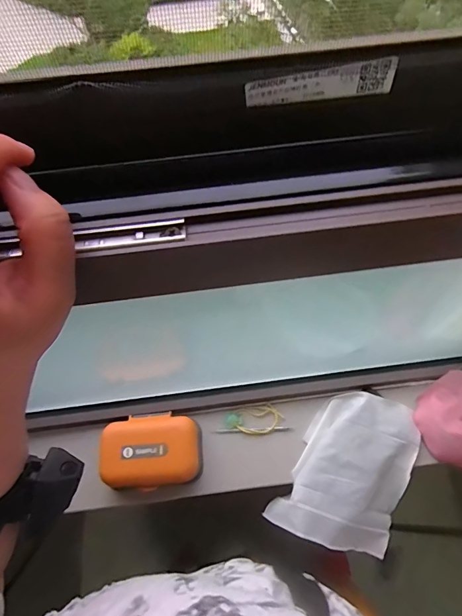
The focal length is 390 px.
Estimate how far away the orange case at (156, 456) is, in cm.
50.2
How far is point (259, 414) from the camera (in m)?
0.535
